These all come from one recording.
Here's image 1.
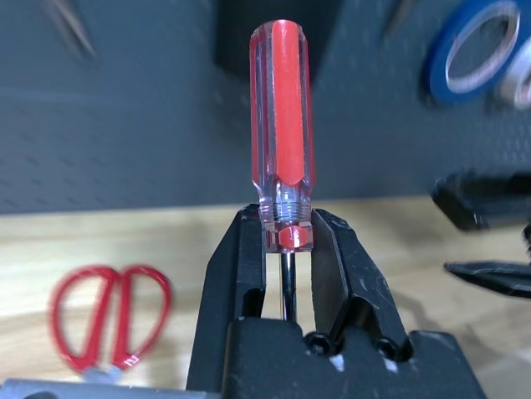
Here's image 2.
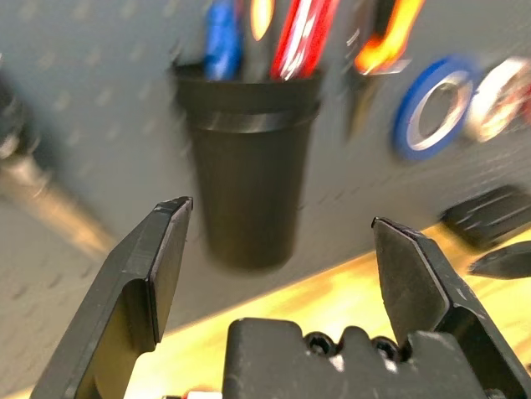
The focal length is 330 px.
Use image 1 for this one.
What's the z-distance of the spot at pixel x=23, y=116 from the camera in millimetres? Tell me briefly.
It's roughly 237 millimeters from the lens.
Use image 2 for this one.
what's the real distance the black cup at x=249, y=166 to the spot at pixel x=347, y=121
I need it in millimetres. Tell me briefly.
Around 181 millimeters, point to point.
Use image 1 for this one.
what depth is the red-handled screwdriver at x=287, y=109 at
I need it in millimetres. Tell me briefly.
Its depth is about 122 millimeters.
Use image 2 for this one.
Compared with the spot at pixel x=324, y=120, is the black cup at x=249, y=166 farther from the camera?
no
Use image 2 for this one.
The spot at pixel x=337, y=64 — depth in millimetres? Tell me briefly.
It's roughly 271 millimeters from the lens.
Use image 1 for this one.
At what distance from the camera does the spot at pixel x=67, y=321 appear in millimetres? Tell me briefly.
Looks like 256 millimeters.
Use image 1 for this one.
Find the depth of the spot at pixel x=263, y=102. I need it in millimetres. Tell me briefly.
The depth is 125 millimeters.
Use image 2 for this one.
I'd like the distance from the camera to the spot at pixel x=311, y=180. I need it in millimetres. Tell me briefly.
330 millimeters, roughly.
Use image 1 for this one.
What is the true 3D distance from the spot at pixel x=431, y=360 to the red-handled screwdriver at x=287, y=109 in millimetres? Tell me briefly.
~91 millimeters
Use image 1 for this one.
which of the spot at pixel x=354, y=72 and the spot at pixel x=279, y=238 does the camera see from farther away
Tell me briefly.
The spot at pixel x=354, y=72 is further away.
